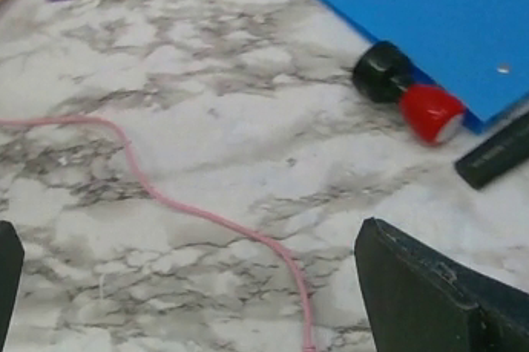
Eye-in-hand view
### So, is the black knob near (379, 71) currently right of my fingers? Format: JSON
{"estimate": true}

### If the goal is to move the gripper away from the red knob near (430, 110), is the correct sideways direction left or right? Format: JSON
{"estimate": "left"}

